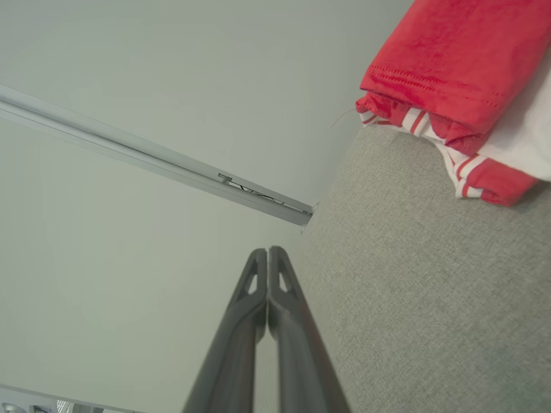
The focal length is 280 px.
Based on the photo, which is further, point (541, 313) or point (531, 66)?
point (531, 66)

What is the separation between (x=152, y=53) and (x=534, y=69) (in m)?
0.64

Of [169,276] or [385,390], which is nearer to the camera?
[385,390]

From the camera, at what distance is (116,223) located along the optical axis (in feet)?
2.38

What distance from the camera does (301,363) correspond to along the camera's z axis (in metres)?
0.06

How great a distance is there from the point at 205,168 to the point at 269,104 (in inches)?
8.32

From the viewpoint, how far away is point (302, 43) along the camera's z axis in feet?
2.01

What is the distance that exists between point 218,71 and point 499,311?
0.63 metres

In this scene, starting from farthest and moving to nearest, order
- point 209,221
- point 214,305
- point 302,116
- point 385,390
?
point 214,305 → point 209,221 → point 302,116 → point 385,390

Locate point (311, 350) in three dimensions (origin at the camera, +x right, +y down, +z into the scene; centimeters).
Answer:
(0.8, 3.3, 6.3)

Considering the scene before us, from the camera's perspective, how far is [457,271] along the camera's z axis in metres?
0.17

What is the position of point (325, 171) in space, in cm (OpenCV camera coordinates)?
(12.2, -8.5, 71.8)

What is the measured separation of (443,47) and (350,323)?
0.674 ft

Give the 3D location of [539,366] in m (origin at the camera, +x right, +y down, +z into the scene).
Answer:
(0.115, 0.069, 0.117)

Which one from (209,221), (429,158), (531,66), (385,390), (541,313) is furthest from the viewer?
(209,221)

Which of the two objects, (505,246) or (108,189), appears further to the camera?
(108,189)

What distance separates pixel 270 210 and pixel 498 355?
631 mm

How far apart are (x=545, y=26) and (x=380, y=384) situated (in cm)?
22.0

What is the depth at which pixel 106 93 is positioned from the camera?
61.8 cm

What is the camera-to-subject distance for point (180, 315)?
84.8 centimetres

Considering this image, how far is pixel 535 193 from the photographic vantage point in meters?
0.15

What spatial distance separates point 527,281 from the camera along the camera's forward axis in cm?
13.6

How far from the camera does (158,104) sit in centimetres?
63.4
